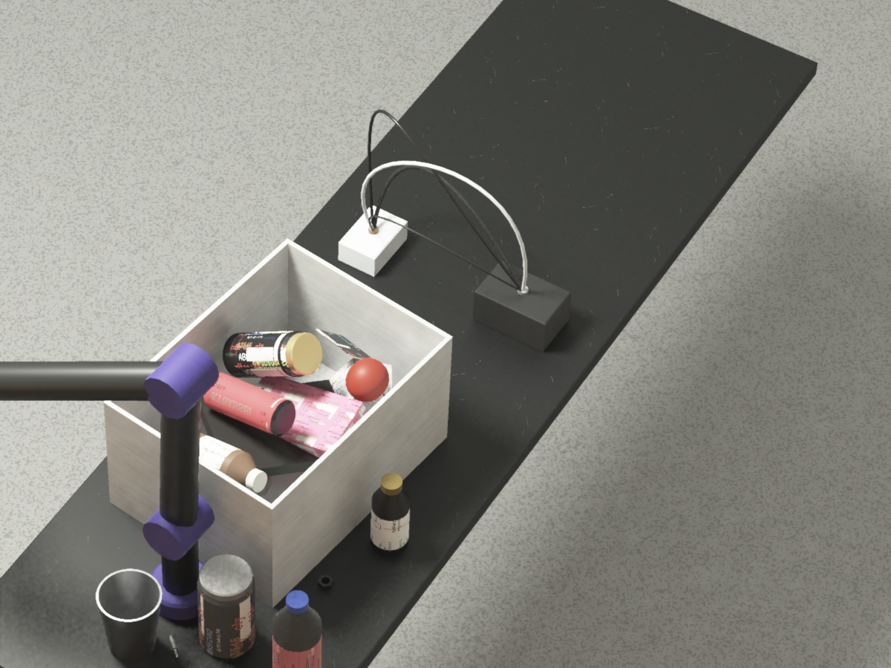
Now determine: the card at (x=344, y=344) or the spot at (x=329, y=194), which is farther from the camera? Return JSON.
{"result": "spot at (x=329, y=194)"}
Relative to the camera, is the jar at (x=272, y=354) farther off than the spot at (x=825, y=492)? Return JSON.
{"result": false}
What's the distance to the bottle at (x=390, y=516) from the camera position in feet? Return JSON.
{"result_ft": 15.2}
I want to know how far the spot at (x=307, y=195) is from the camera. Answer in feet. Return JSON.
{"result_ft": 20.9}
